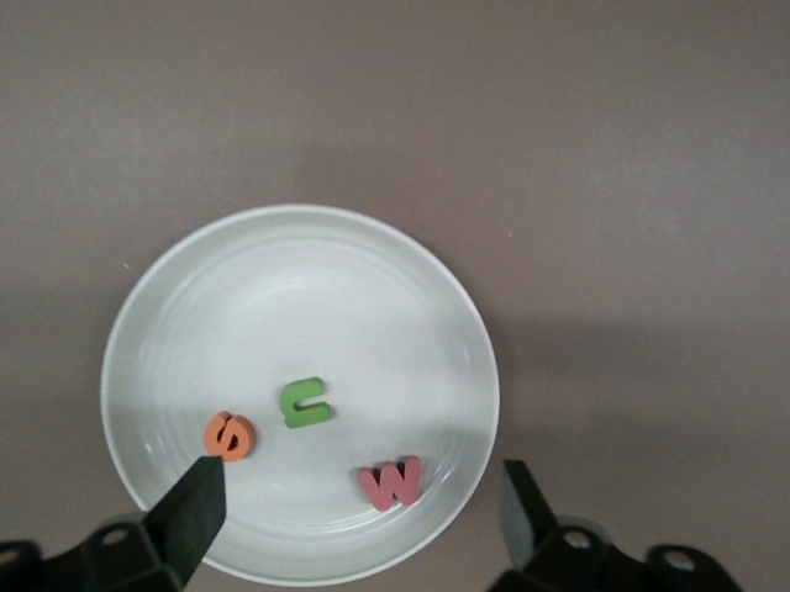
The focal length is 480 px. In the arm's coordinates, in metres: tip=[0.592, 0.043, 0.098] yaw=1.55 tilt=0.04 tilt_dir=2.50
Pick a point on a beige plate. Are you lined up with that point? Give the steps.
Beige plate: pixel (187, 297)
Where the gripper would land: (372, 392)
Error right in the image: about -0.094 m
Error up in the image: about 0.055 m
Image right, in the arm's axes = (cos(yaw), sin(yaw)) = (cos(1.55), sin(1.55)) = (0.021, 1.000)
Image up, in the arm's axes = (-sin(yaw), cos(yaw)) = (-1.000, 0.021)
Move = error right * image right + error up * image up = -0.094 * (0.021, 1.000) + 0.055 * (-1.000, 0.021) = (-0.057, -0.093) m
Goal = tip + move = (0.592, 0.043) + (-0.057, -0.093) = (0.535, -0.050) m
Length of the move = sqrt((-0.057)^2 + (-0.093)^2) = 0.109 m
Lined up (within 0.02 m)? 0.109 >= 0.02, so no
